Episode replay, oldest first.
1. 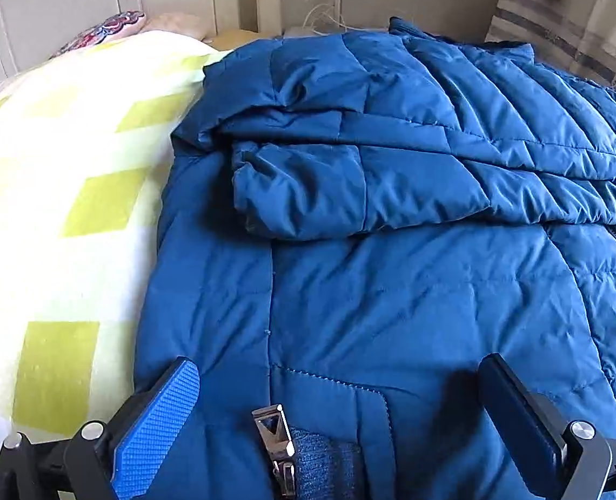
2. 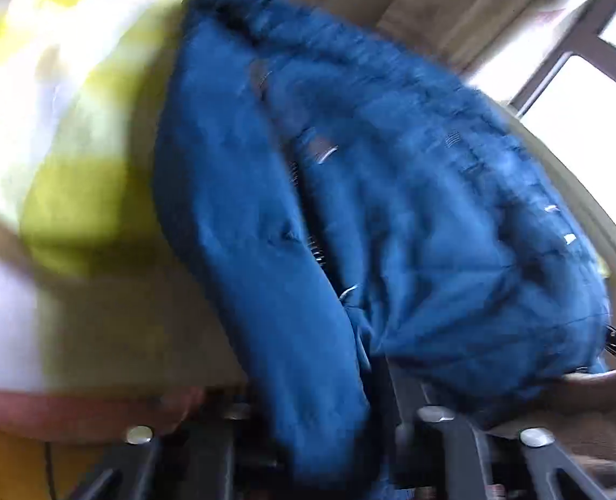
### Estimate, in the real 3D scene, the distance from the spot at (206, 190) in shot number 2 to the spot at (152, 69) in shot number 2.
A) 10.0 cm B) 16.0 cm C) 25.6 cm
B) 16.0 cm

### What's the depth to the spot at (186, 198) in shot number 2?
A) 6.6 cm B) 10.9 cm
B) 10.9 cm

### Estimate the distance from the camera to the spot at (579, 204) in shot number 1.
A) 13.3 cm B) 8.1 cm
A) 13.3 cm

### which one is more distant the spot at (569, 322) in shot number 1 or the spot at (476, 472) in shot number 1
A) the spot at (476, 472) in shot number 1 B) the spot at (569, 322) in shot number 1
B) the spot at (569, 322) in shot number 1

